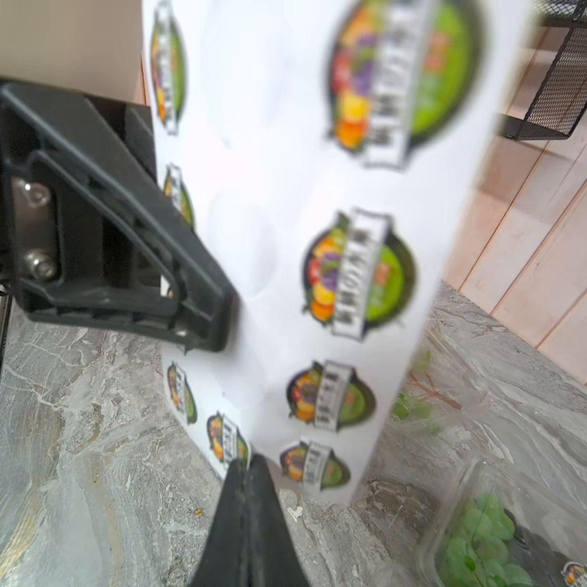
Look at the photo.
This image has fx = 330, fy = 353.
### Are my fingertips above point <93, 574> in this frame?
Yes.

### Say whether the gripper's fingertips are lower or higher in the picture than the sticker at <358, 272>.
The gripper's fingertips are lower in the picture.

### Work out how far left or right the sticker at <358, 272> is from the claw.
Roughly 0.020 m to the right for the sticker at <358, 272>.

